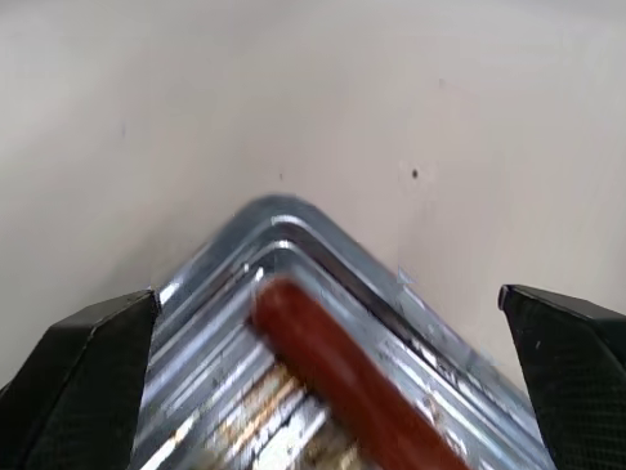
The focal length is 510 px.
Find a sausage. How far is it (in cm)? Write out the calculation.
Position in the image: (317, 349)
Edges: (362, 449), (409, 405)
Size in pixels = √((409 - 362)² + (449 - 405)²) = 64 px
True size ≈ 1.9 cm
Distance = focal length × true size / size in pixels = 510 × 1.9 / 64 = 15.1 cm
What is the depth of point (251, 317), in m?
0.159
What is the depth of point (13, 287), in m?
0.154
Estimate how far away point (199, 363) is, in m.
0.151
